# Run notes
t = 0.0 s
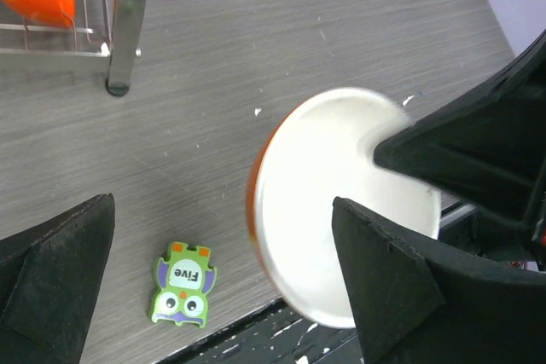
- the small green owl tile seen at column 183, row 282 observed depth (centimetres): 32.2
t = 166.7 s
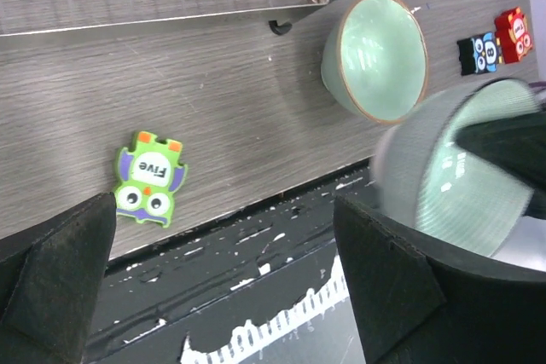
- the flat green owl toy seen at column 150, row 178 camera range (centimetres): 28.4
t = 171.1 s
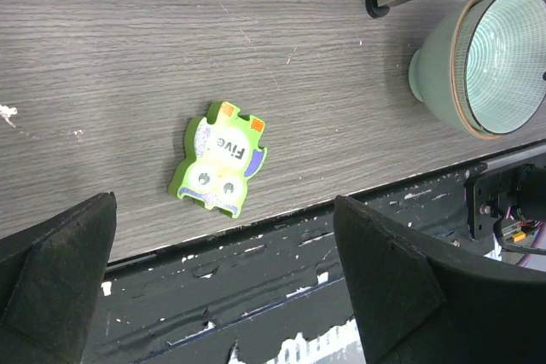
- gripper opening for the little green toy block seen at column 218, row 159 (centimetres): 5.4
